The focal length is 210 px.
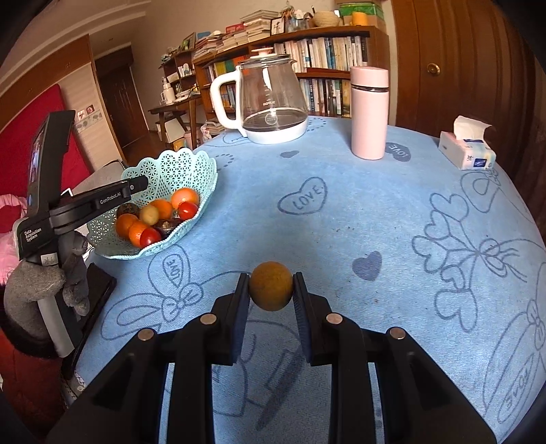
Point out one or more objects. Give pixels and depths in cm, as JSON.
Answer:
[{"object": "blue counter", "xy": [392, 222], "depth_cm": 22.2}, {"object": "yellowish fruit", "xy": [149, 214], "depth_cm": 23.4}, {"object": "basket", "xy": [177, 170], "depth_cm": 32.3}, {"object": "kettle", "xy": [271, 99], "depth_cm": 36.0}, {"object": "brown round fruit", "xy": [270, 286], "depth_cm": 10.7}]

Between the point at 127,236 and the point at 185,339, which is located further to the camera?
the point at 127,236

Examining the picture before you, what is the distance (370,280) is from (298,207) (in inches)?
4.99

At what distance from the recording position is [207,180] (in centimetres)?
28.8

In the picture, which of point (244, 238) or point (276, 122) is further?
point (276, 122)

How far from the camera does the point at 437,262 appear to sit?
0.172 metres

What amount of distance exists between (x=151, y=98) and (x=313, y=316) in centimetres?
497.1

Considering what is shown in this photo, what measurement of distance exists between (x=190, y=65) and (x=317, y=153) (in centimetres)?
244.9

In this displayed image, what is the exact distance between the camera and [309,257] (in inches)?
8.26

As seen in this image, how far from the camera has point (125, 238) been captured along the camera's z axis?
24.4 centimetres

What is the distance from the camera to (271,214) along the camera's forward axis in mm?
261

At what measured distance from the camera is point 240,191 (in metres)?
0.303

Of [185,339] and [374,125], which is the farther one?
[374,125]

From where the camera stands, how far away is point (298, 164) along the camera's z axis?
1.089ft

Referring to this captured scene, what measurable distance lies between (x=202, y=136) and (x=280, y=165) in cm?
202.0

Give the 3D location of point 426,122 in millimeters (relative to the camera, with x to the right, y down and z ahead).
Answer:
(831, -548, 796)

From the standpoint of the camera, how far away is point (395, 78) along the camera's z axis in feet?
2.525

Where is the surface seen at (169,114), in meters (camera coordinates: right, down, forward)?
(-1.511, -1.647, 2.545)
